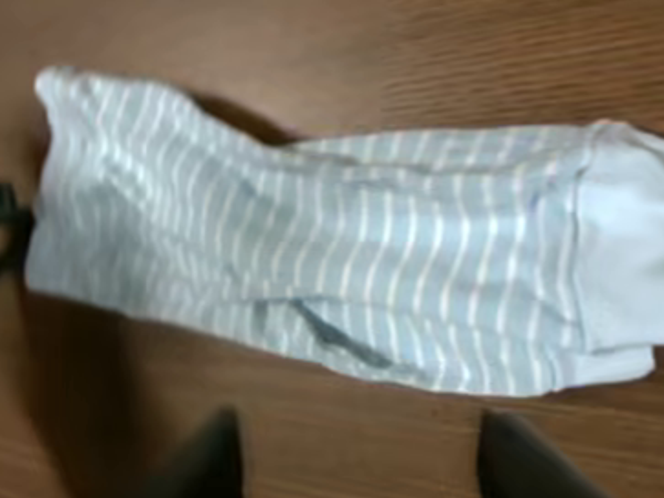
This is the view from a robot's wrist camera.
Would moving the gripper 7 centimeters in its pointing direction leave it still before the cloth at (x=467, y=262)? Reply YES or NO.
YES

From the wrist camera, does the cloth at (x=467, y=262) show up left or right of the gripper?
right

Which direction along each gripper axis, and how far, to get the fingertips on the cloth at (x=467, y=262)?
3.2 centimeters to the right, 3.1 centimeters down and 11.3 centimeters forward

